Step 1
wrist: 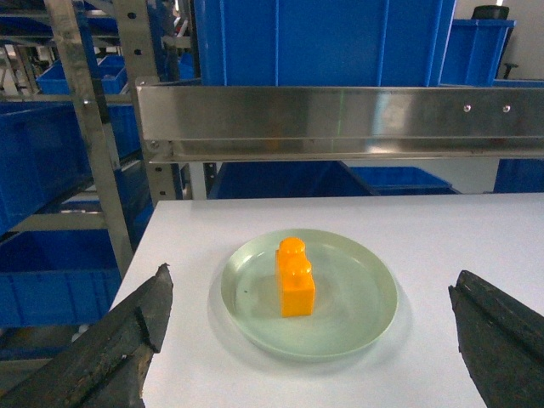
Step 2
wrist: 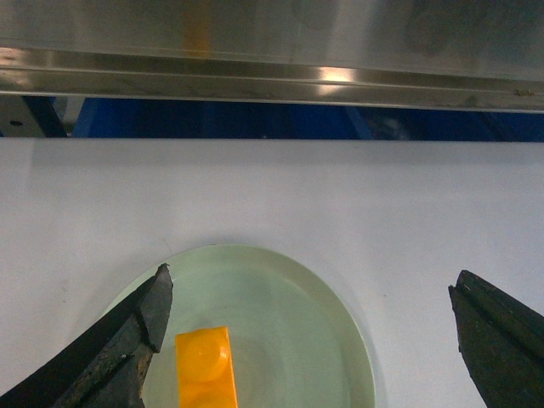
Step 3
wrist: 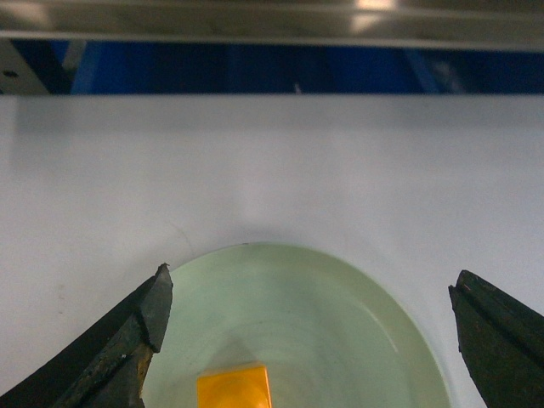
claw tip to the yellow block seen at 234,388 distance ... 64 mm.
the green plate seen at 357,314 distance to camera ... 196 mm.
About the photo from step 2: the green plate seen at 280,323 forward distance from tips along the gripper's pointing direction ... 94 mm.
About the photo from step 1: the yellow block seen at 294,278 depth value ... 319 mm.
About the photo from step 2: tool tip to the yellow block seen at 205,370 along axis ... 31 mm.
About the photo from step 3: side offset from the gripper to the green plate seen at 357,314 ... 36 mm right.
